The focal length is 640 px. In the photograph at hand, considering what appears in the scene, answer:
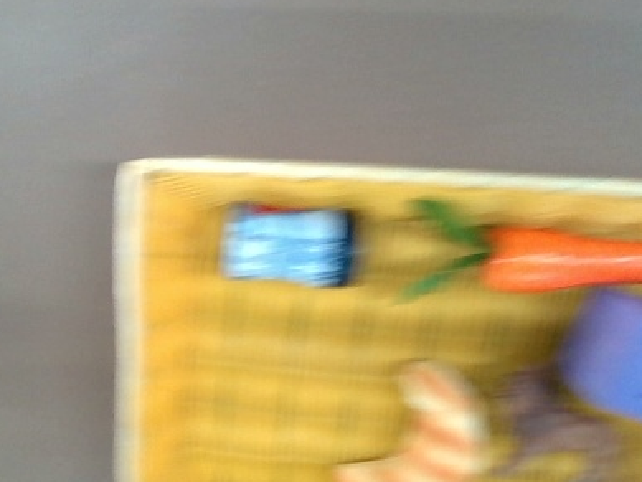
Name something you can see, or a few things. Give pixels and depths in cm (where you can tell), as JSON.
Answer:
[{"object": "carrot", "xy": [583, 259], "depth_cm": 40.0}, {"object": "yellow basket", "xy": [126, 378]}]

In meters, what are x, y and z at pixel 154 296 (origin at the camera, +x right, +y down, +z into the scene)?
(-0.101, 0.033, 0.376)

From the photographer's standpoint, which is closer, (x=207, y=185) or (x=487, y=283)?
(x=207, y=185)

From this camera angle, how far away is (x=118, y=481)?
0.458 meters

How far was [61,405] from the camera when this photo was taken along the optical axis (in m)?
0.445

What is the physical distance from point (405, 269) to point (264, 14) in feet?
0.606

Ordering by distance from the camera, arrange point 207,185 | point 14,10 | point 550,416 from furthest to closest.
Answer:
point 550,416
point 14,10
point 207,185

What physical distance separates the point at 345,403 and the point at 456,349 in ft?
0.277

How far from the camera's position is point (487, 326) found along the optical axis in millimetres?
439

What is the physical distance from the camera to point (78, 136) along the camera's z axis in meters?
0.410

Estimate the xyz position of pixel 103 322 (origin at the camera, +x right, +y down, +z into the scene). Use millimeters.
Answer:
(-153, 57, 434)

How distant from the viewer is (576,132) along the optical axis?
421 millimetres

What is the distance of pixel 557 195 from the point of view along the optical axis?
361 millimetres

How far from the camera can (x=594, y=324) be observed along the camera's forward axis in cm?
41.0

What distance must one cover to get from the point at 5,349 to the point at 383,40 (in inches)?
13.13

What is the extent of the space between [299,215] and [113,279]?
0.476 ft

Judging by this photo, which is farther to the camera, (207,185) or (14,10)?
(14,10)

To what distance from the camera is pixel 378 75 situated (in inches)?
16.15
